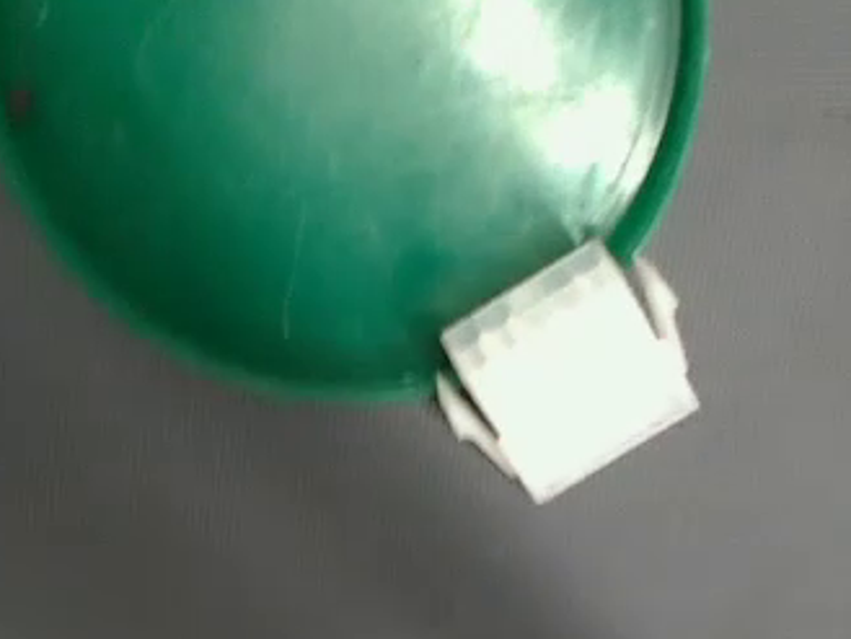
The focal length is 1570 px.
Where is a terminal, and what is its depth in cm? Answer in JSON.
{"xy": [570, 371], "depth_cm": 18.3}
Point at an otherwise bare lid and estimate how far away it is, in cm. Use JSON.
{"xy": [309, 115], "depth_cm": 18.9}
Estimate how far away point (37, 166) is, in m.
0.187
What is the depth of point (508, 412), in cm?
18.4
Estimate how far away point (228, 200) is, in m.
0.190
